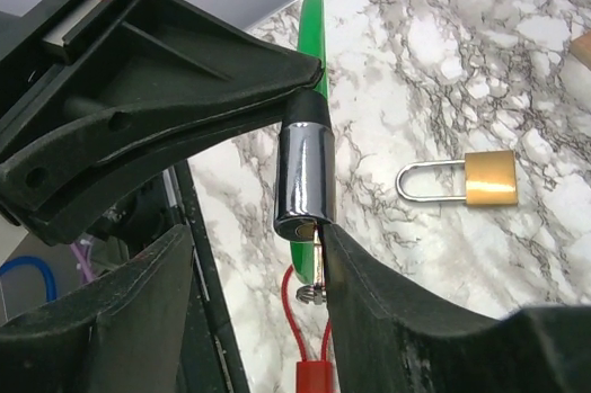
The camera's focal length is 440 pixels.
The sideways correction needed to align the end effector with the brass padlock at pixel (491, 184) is 21.6 centimeters to the right.
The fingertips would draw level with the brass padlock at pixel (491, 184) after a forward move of 18.5 centimeters.
